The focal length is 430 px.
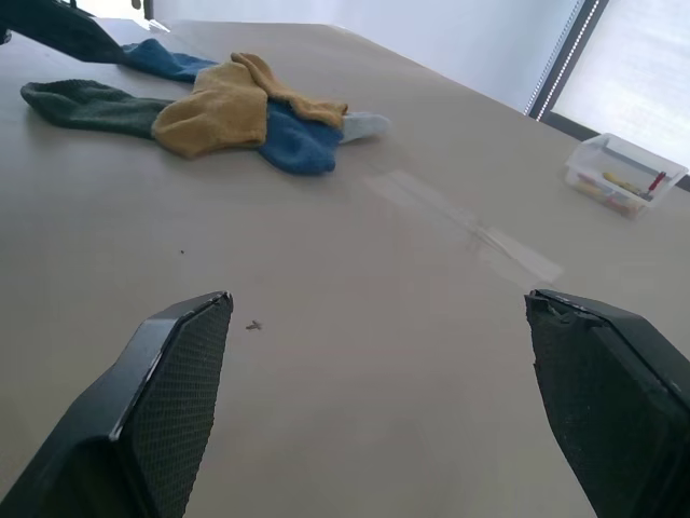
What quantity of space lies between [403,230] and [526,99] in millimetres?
630

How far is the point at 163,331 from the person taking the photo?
74mm

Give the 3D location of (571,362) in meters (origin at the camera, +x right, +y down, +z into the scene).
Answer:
(0.044, 0.019, 0.079)

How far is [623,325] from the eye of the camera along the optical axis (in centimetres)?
7.2

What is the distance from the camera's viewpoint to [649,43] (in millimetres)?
690

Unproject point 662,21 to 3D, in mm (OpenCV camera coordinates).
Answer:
(517, -379, 671)

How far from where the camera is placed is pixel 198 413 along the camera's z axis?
80mm

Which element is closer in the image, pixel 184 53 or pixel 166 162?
pixel 166 162

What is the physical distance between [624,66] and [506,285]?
0.649m

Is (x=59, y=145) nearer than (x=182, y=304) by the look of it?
No

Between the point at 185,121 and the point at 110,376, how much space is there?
0.337 meters

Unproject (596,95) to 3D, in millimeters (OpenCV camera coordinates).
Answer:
(465, -294, 757)

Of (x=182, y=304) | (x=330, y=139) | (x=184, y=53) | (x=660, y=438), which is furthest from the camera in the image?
(x=184, y=53)

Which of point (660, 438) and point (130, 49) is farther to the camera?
point (130, 49)

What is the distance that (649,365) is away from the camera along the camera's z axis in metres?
0.064

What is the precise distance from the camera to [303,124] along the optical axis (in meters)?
0.414

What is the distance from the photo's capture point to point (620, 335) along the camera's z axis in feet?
0.232

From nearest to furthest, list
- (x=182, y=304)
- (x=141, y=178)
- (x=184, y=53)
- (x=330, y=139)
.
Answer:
1. (x=182, y=304)
2. (x=141, y=178)
3. (x=330, y=139)
4. (x=184, y=53)

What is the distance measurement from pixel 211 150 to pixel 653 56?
747 millimetres

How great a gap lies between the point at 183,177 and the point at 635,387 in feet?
1.075

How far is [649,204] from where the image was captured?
0.445 m

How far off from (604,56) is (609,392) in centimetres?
87.4

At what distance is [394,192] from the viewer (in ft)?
1.273
